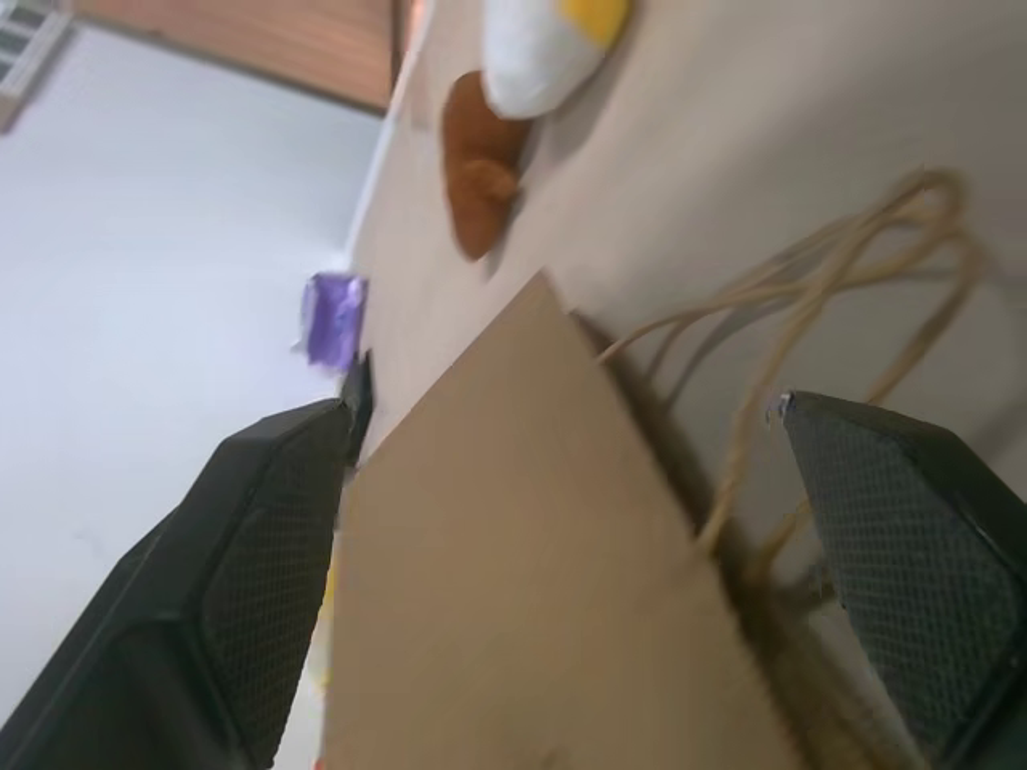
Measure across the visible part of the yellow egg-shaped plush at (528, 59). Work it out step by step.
Physical span: about 5.4 cm
Edges: (483, 59), (602, 59)
Span in pixels = 602 - 483 = 119 px
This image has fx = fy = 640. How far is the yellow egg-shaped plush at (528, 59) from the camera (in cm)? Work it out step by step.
Distance from the camera = focal length * physical span / span in pixels = 640 * 5.4 / 119 = 29.0 cm
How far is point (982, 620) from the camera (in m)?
0.06
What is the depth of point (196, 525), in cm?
6.2
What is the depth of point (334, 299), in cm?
78.6
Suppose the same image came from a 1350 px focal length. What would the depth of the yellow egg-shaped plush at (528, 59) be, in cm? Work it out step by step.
Distance from the camera = focal length * physical span / span in pixels = 1350 * 5.4 / 119 = 61.3 cm
